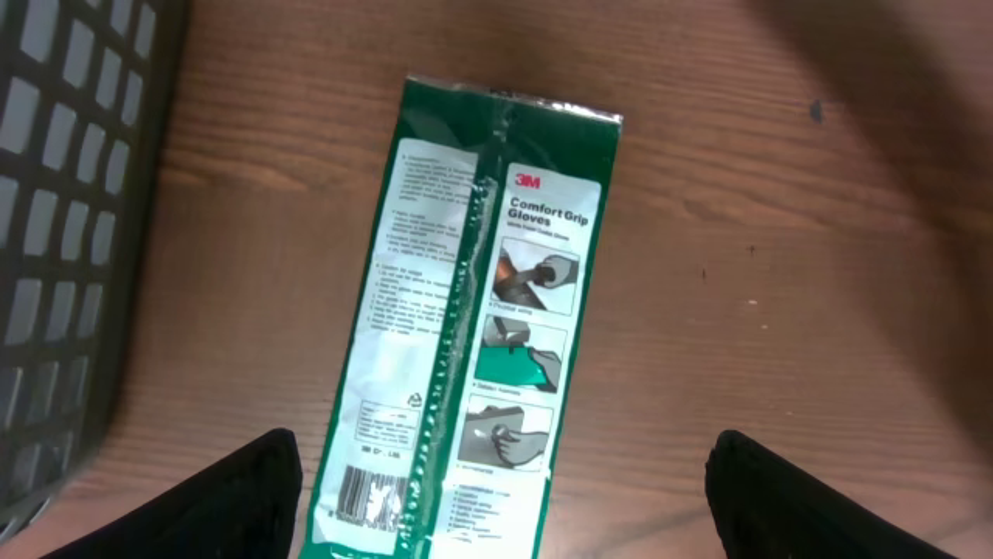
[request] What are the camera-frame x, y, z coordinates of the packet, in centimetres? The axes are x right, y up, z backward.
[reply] [-4.1, -12.3, -30.0]
